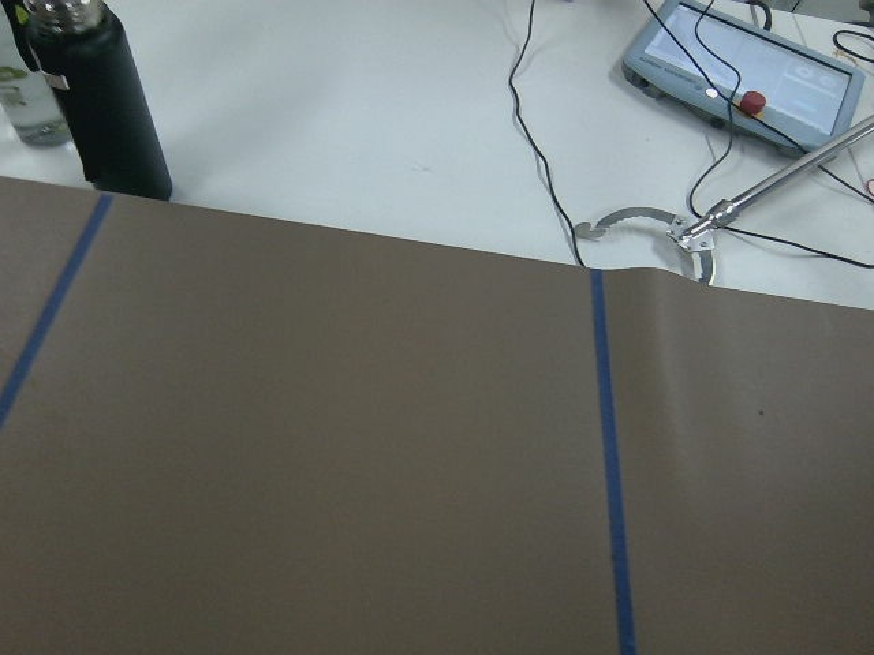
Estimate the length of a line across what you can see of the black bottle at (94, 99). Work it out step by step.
Actual size ≈ 6.7 cm
Endpoints: (62, 110), (142, 85)
Apparent size = √((142 − 62)² + (110 − 85)²) = 84 px
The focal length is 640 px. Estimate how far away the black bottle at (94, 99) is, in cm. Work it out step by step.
Depth = focal length × actual size / apparent size = 640 × 6.7 / 84 = 51.0 cm
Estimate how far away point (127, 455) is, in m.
0.398
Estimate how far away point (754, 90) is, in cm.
83.3
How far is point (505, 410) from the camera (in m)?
0.449
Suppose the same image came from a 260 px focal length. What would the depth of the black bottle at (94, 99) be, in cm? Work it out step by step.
Depth = focal length × actual size / apparent size = 260 × 6.7 / 84 = 20.7 cm
